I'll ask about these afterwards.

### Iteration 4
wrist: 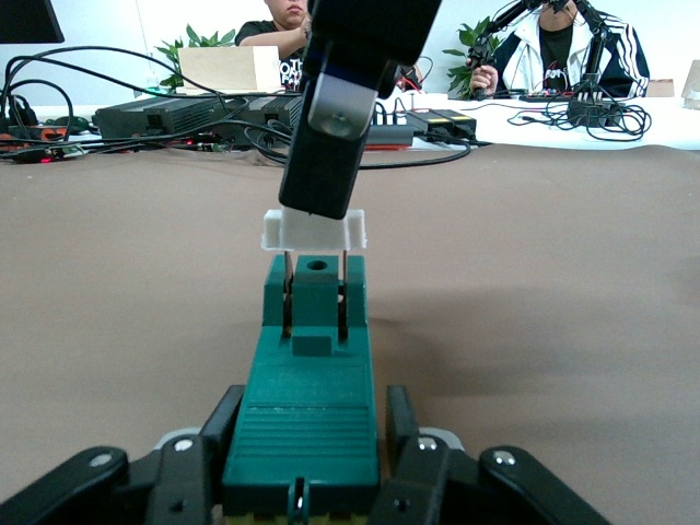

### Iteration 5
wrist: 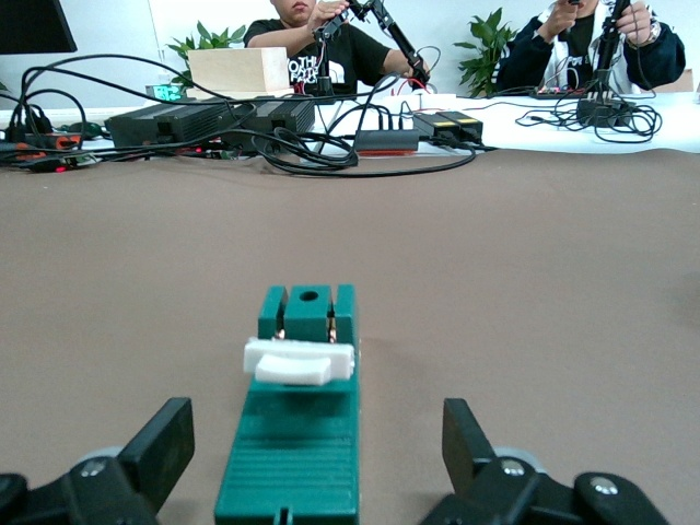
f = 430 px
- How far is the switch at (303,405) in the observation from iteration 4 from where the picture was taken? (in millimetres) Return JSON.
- {"answer_mm": 134}
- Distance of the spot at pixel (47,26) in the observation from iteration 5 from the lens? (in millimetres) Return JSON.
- {"answer_mm": 661}
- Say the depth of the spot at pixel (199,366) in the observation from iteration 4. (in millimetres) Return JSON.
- {"answer_mm": 201}
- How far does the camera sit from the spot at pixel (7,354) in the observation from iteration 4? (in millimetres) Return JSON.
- {"answer_mm": 210}
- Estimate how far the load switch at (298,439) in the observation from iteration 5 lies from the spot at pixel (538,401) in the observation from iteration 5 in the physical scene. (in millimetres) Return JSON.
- {"answer_mm": 118}
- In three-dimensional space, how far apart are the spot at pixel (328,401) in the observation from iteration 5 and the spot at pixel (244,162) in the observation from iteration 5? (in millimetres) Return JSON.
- {"answer_mm": 494}
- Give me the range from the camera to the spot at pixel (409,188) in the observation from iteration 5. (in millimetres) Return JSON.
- {"answer_mm": 469}
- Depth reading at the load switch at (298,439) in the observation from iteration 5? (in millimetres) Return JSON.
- {"answer_mm": 145}
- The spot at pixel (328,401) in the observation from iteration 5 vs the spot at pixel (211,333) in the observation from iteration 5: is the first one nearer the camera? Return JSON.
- {"answer": true}
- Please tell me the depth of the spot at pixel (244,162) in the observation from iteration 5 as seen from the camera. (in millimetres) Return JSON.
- {"answer_mm": 589}
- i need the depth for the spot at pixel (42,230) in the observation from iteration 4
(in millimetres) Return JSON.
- {"answer_mm": 355}
